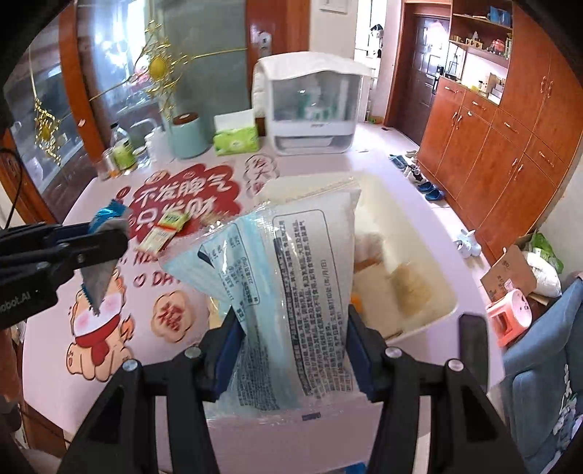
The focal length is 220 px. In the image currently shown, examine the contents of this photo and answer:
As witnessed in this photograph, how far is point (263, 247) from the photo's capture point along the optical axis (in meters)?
0.096

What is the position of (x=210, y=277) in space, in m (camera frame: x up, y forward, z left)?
(-0.014, 0.113, 0.043)

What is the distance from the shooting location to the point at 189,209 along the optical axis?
466mm

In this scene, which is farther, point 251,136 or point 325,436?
point 251,136

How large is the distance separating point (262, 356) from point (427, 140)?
7.632ft

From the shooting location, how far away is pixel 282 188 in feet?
1.314

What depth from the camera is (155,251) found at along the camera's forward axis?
0.376 m

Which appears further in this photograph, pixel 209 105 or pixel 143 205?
pixel 209 105

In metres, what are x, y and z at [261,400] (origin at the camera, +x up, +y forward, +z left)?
(-0.079, 0.098, 0.016)

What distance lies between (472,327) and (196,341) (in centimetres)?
46.4

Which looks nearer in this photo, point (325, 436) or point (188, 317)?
point (325, 436)

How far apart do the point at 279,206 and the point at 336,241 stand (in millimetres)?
30

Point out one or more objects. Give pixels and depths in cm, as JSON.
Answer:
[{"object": "white bin", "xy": [419, 255], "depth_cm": 31.3}]

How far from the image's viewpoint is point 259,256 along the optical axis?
0.097 meters

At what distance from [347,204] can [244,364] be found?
94 mm

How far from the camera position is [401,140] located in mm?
2381

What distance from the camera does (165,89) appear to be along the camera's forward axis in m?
0.493

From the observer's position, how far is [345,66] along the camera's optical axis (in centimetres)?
40.7
